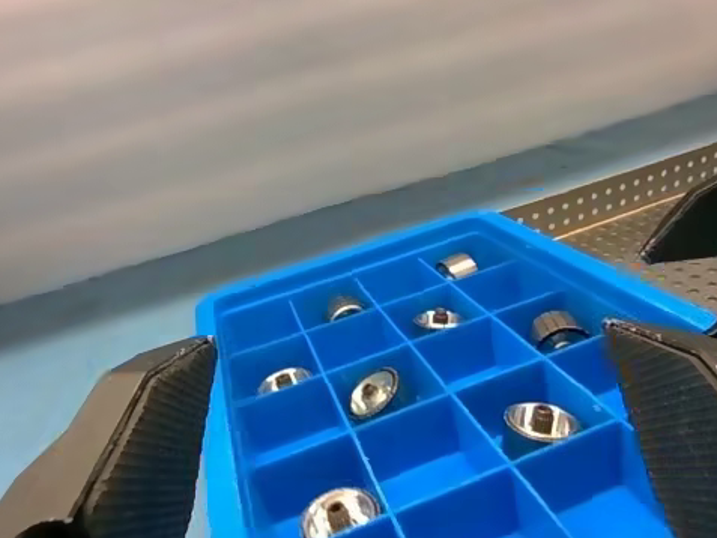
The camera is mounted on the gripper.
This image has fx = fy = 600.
> Which lies at the greater depth: the surface at (329, 89) or the surface at (418, 466)?
the surface at (329, 89)
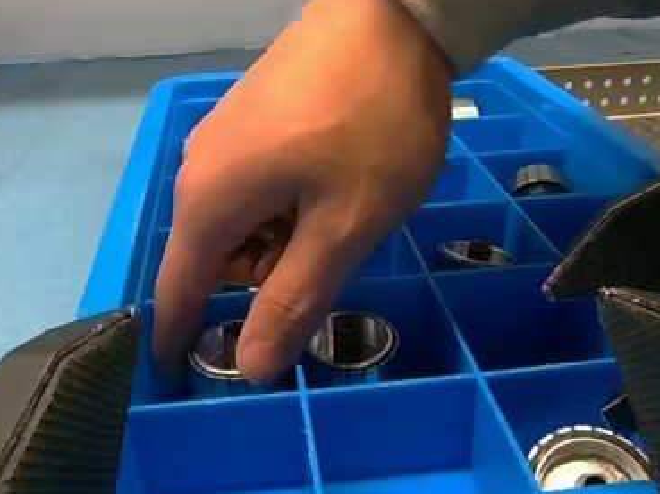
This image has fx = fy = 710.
> Which lies at the greater depth: the surface at (328, 101) or the surface at (104, 405)?
the surface at (328, 101)
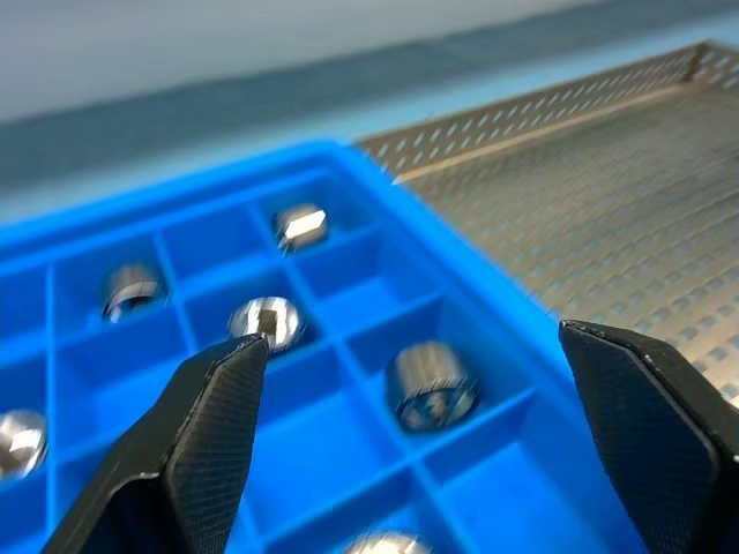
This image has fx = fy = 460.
> Which lies at the greater depth: the surface at (367, 248) or the surface at (69, 458)?
the surface at (367, 248)
